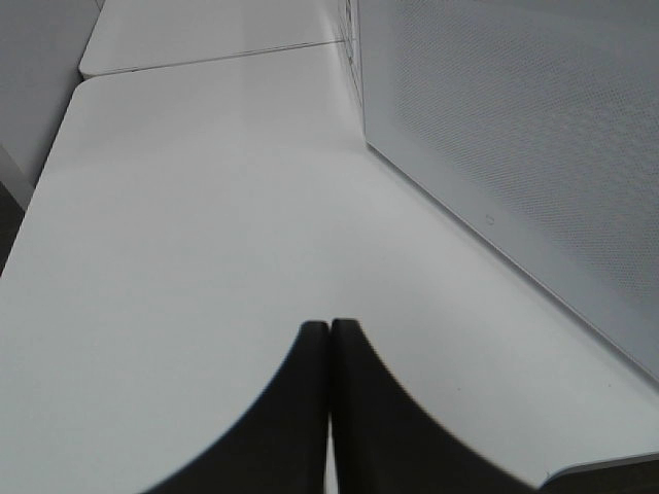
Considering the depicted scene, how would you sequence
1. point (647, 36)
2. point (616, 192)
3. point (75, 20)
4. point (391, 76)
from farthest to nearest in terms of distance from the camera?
point (75, 20) > point (391, 76) > point (616, 192) > point (647, 36)

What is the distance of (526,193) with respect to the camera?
14.43 inches

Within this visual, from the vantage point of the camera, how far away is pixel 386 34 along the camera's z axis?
0.428 metres

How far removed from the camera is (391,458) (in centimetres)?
6.5

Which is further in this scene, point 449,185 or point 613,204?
point 449,185

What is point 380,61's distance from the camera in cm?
45.1

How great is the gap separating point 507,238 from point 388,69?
6.98 inches

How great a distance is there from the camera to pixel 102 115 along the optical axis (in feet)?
2.092

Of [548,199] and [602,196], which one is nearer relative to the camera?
[602,196]

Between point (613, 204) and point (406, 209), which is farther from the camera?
point (406, 209)

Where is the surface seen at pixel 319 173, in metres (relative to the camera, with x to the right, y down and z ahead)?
(-0.008, -0.054, 0.533)

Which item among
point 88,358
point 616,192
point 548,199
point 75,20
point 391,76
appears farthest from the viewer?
point 75,20

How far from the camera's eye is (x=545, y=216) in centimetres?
36.3

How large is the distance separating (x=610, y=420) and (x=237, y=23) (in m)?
0.686

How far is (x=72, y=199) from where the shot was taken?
1.775 feet

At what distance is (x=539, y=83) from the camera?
0.311 meters

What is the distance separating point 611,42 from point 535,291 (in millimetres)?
216

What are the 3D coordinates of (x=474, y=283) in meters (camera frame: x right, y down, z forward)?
(0.123, 0.049, 0.426)

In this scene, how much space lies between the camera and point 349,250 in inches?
18.16

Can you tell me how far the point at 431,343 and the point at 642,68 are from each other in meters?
0.232

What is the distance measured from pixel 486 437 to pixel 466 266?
143mm

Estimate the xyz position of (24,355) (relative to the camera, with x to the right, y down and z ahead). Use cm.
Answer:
(-24.8, 10.7, 42.0)

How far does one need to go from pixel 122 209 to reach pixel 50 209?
0.077 meters
